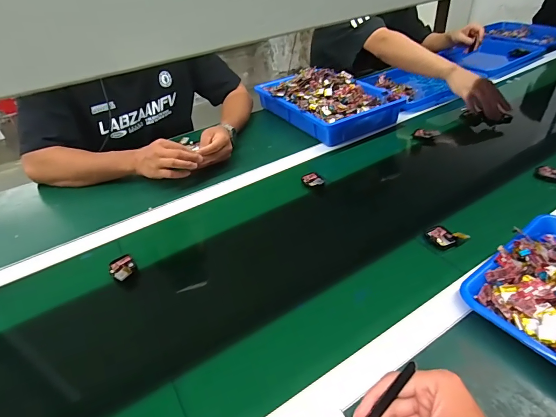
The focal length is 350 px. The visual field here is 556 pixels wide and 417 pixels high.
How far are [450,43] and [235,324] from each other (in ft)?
3.82

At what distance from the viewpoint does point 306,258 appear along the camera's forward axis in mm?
947

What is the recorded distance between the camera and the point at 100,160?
2.423ft

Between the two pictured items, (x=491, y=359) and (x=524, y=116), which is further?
(x=524, y=116)

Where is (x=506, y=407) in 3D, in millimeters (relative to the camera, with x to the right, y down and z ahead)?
(236, 205, 358)

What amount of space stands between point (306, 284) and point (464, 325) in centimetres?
54.3

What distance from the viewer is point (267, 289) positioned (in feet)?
3.11

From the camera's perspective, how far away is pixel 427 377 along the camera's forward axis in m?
0.31

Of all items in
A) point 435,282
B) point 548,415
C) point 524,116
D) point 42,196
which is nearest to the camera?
point 548,415

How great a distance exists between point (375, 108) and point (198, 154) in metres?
0.44

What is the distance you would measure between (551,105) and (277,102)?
3.960 feet

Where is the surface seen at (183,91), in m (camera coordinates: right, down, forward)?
(-0.254, -0.315, 0.930)

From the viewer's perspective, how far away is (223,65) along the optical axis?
93.6 centimetres

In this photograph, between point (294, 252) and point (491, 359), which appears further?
point (294, 252)

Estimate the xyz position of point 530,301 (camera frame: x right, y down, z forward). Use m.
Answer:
(0.300, 0.110, 0.412)

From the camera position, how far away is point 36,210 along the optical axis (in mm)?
756

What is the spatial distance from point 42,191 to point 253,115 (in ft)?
1.85

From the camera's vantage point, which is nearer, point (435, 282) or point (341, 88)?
point (435, 282)

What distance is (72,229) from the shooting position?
0.77 meters

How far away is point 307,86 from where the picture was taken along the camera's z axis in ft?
3.08

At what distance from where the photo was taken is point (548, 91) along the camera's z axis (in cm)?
139.3

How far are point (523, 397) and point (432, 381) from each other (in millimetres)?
143

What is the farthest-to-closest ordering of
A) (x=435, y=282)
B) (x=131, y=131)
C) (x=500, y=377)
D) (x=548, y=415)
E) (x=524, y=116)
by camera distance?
(x=524, y=116), (x=131, y=131), (x=435, y=282), (x=500, y=377), (x=548, y=415)
